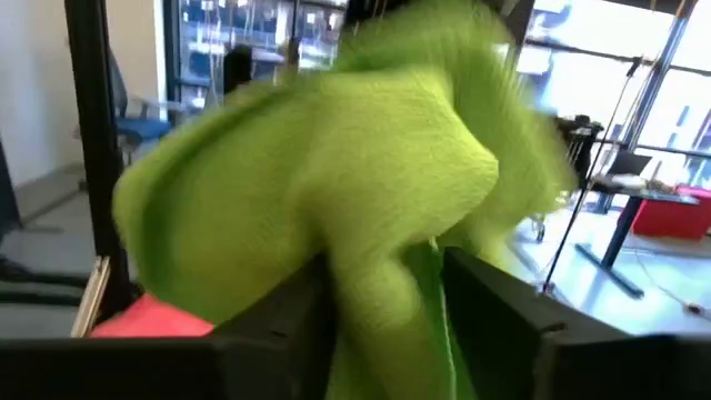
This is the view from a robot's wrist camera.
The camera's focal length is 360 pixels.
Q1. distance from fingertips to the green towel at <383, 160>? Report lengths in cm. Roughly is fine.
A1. That's about 3cm.

